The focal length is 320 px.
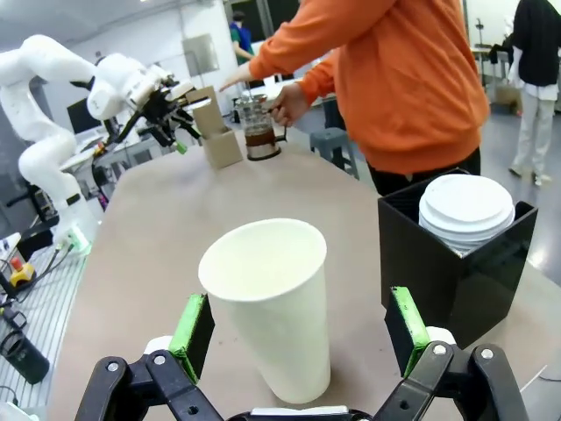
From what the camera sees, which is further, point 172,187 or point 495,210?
point 172,187

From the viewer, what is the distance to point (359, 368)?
287mm

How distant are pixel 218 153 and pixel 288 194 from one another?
319mm

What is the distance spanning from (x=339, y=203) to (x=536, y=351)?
0.417 metres

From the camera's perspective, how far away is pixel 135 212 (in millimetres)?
759

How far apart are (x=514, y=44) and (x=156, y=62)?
606.9 centimetres

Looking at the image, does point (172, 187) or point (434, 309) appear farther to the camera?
point (172, 187)

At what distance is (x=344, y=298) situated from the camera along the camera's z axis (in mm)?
376

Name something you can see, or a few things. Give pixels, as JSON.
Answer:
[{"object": "unlidded cup", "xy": [266, 290]}]

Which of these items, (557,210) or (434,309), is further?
(557,210)

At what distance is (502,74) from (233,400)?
4.976m

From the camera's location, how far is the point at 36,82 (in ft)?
13.587

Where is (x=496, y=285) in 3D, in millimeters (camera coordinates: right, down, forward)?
(192, 61, 234)

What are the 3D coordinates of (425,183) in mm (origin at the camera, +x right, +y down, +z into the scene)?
(144, -33, 295)

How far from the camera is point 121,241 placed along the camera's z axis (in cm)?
63.5

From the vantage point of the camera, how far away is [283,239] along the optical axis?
24.1 centimetres

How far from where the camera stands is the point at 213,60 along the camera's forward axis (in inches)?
234.10

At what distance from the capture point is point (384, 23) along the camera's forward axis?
1.623ft
